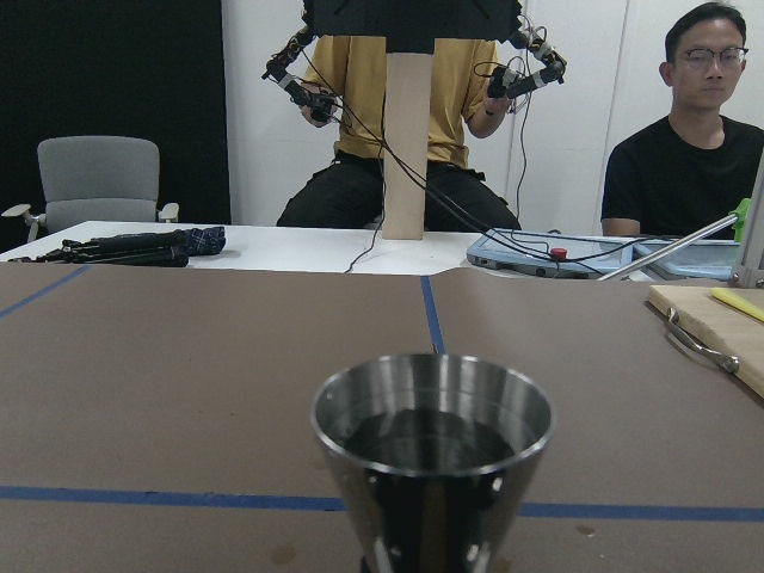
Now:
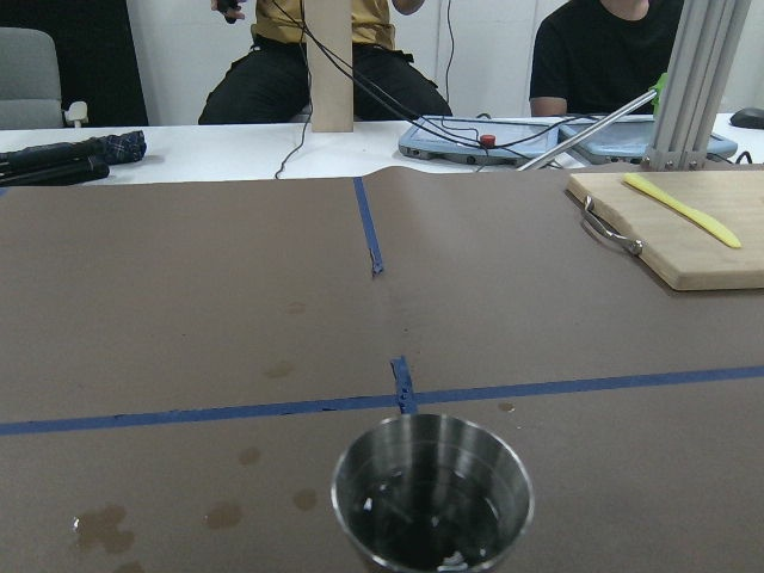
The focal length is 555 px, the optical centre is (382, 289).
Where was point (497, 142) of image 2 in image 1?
[568, 256]
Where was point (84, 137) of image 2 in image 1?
[170, 230]
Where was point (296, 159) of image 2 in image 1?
[365, 261]
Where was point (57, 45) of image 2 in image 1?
[161, 154]
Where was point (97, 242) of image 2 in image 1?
[163, 318]
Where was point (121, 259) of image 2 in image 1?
[183, 335]
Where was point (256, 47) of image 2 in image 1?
[336, 160]
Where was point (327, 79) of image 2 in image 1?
[402, 190]
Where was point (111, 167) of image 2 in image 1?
[190, 258]
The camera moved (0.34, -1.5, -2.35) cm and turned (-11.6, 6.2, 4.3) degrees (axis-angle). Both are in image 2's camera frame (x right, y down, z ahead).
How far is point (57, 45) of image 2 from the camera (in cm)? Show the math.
In image 1: (161, 154)
Lens distortion: small
Without the rotation = (161, 154) rotated by (11.6, -6.2, -4.3) degrees = (53, 38)
Shift in y = 38 - 45 = -7 px, too small to triangulate
Depth ≈ 205.5 cm
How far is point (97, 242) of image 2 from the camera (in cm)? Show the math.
In image 1: (163, 318)
Lens distortion: small
Without the rotation = (163, 318) rotated by (11.6, -6.2, -4.3) degrees = (87, 223)
Shift in y = 223 - 242 = -19 px
Pixels from centre = 223 - 289 = -66 px
Depth = (focal length * move down - pixels from centre * move ahead) / shift = (555 * (-1.5) - (-66) * (-2.35)) / (-19) = (-832.5 - 155.1) / (-19) = -987.6 / (-19) = 52.0 cm
